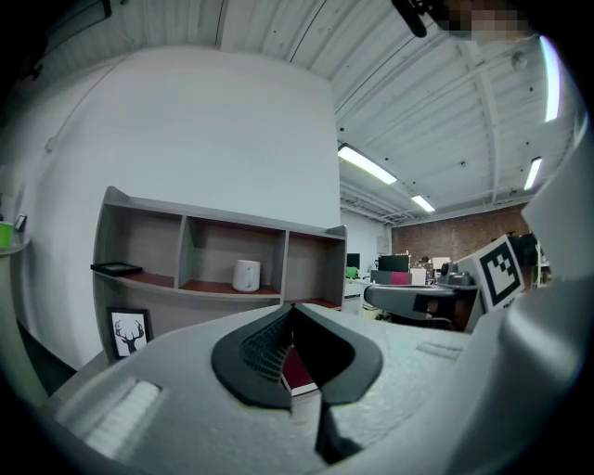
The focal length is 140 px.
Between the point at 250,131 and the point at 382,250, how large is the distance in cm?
573.0

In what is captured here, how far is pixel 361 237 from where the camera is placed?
14.865 feet

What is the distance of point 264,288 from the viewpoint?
18.68 inches

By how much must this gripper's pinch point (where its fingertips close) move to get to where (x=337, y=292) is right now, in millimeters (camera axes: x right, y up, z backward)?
(161, -182, -434)

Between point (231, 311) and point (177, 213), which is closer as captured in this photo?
point (177, 213)

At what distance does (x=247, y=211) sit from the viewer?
1.741 ft

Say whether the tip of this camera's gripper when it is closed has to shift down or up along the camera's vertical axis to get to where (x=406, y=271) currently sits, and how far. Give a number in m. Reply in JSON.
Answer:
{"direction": "down", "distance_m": 0.560}

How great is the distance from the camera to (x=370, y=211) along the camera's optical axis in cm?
449.4

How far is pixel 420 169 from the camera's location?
2082mm

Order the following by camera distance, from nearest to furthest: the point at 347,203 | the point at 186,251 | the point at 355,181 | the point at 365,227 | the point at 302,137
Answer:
the point at 186,251 → the point at 302,137 → the point at 355,181 → the point at 347,203 → the point at 365,227

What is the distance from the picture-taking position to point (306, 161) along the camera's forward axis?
2.234ft

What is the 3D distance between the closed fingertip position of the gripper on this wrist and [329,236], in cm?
42.5

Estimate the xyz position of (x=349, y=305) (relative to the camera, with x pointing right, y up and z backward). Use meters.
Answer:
(1.331, -1.759, -3.184)

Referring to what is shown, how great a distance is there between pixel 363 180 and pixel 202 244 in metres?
3.317

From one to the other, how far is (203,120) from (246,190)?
0.439 metres

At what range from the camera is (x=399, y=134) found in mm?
1510

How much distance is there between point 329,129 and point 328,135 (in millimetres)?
82

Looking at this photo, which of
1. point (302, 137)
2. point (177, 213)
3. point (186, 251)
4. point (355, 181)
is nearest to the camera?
point (177, 213)

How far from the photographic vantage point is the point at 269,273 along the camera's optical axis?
542 millimetres

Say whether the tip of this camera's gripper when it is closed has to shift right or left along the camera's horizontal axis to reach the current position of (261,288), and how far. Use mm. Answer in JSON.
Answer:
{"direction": "left", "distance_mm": 129}

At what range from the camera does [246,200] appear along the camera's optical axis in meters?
0.532

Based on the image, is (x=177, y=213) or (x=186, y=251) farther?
(x=186, y=251)

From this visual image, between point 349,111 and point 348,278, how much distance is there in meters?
3.031

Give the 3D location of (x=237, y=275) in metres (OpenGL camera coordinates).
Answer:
(-0.180, -0.119, -0.398)

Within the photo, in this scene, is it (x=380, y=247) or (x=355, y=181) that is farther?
(x=380, y=247)

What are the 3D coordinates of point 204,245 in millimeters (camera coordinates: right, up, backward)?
(-331, -34, -451)

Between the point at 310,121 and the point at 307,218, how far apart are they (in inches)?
26.06
